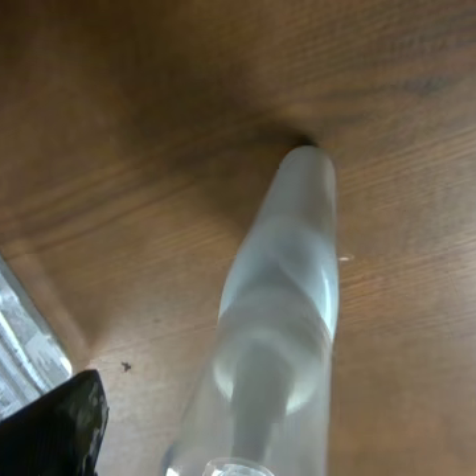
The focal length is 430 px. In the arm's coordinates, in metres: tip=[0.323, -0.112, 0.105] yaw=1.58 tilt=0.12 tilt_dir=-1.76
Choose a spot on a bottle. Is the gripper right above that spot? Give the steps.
Bottle: pixel (254, 429)
Going straight down, the gripper lands at: (274, 394)
Gap right in the picture ≈ -0.002 m
Gap up in the picture ≈ 0.005 m, after correcting for the viewing angle (in raw pixels, the point is below the landing spot)
Picture right, in the arm's axes = (cos(yaw), sin(yaw)) = (cos(1.58), sin(1.58)) = (-0.009, 1.000)
Picture up, in the arm's axes = (-sin(yaw), cos(yaw)) = (-1.000, -0.009)
Move = gap right × picture right + gap up × picture up = -0.002 × (-0.009, 1.000) + 0.005 × (-1.000, -0.009) = (-0.005, -0.002) m
New position = tip + move = (0.323, -0.112) + (-0.005, -0.002) = (0.318, -0.114) m
Length of the move = √((-0.005)² + (-0.002)²) = 0.005 m
Lined up (within 0.02 m)? 0.005 < 0.02, so yes
